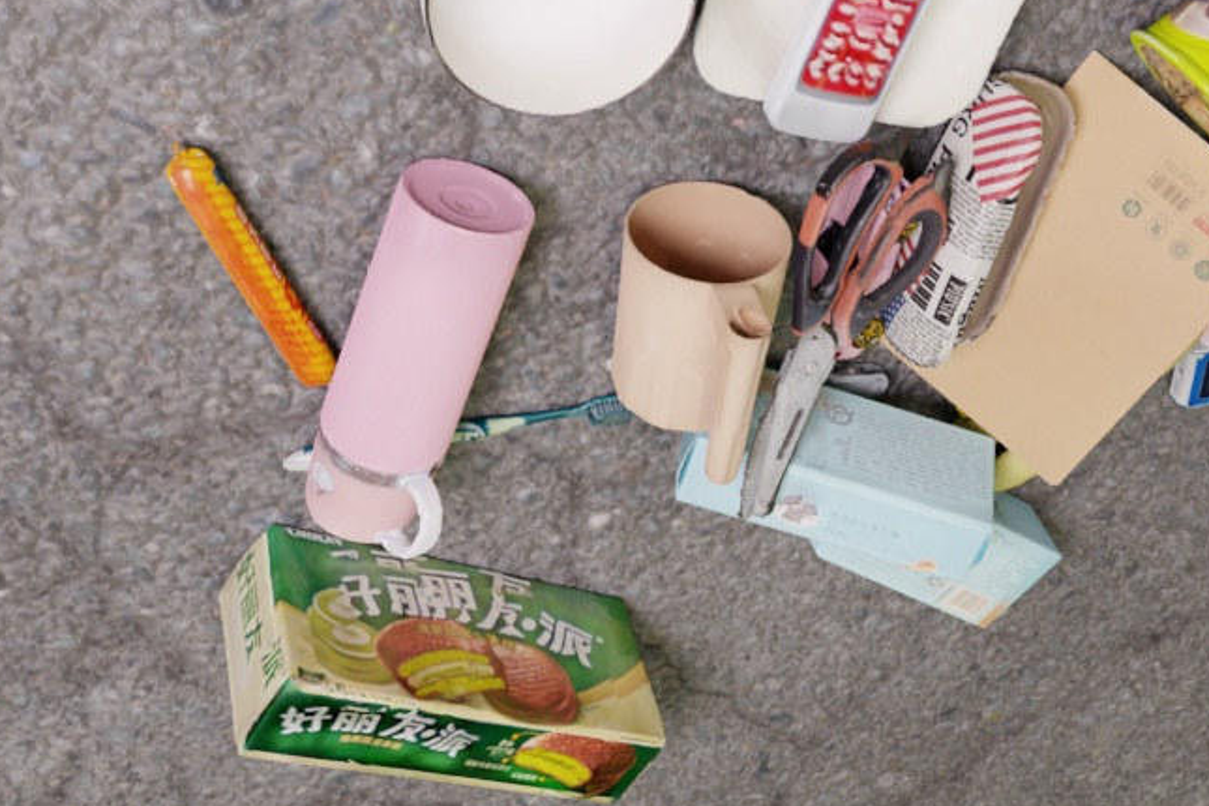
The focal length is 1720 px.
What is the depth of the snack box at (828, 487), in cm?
95.8
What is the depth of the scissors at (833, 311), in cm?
88.3
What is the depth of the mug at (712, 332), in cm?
87.1
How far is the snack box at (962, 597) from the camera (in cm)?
108.7
